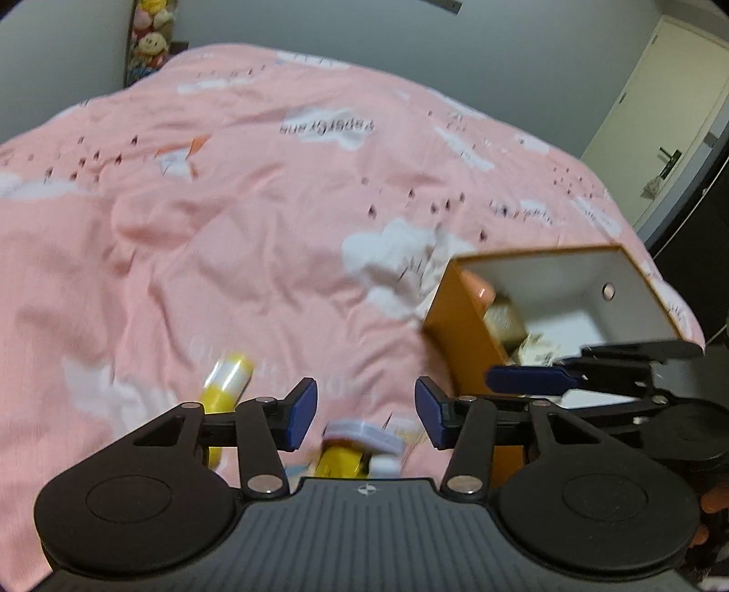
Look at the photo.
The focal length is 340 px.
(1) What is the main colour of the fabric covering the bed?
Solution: Pink
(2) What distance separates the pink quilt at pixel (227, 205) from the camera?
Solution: about 33.1 cm
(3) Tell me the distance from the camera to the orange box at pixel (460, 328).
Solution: about 30.2 cm
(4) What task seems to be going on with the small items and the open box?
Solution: Moving items between bed and box
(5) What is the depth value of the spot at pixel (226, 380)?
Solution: about 21.9 cm
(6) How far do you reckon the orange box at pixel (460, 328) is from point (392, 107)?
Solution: about 52.2 cm
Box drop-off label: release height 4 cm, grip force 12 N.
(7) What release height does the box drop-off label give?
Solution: The label gives a release height of 4 cm.
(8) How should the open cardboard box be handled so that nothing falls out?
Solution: Keep it upright and level
